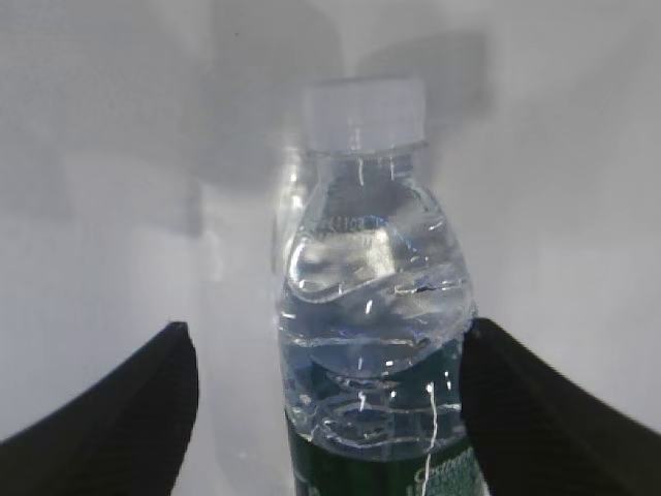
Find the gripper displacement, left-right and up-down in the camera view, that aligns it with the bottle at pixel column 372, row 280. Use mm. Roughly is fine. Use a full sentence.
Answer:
To point right at the bottle at pixel column 372, row 280, I need to shift 12 mm to the right and 5 mm up.
